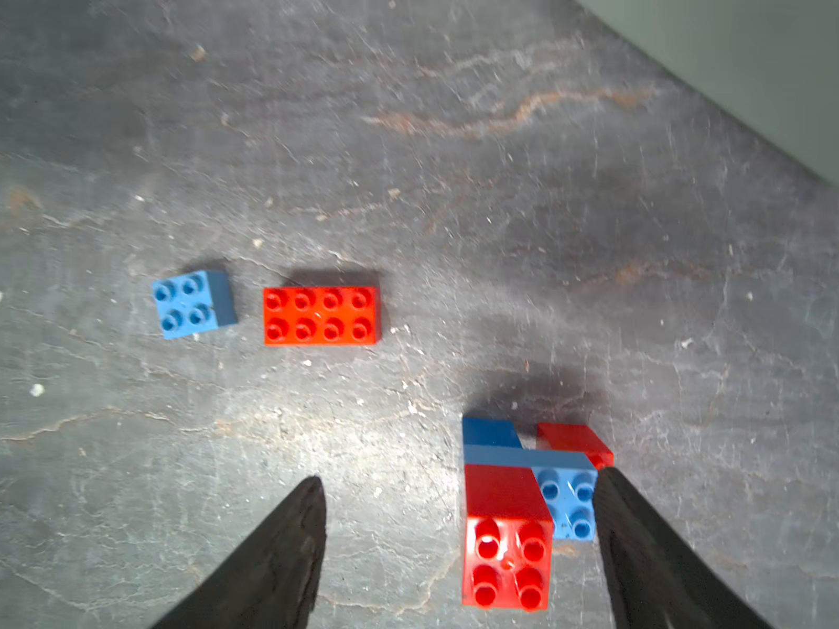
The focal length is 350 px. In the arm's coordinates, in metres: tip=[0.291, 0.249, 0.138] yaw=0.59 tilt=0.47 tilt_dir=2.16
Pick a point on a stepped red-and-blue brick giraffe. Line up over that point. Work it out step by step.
Stepped red-and-blue brick giraffe: at (505, 501)
Spot straight below the gripper: (457, 392)
Gap right in the image ≈ 0.019 m
Gap up in the image ≈ -0.020 m
Image right, in the arm's axes = (cos(yaw), sin(yaw)) = (cos(0.59), sin(0.59)) = (0.831, 0.556)
Image up, in the arm's axes = (-sin(yaw), cos(yaw)) = (-0.556, 0.831)
Move = gap right × image right + gap up × image up = 0.019 × (0.831, 0.556) + (-0.020) × (-0.556, 0.831) = (0.027, -0.006) m
Goal = tip + move = (0.291, 0.249) + (0.027, -0.006) = (0.318, 0.243) m
Length of the move = √(0.027² + (-0.006)²) = 0.028 m
Lined up to begin with (within 0.02 m)? 0.028 ≥ 0.02, so no
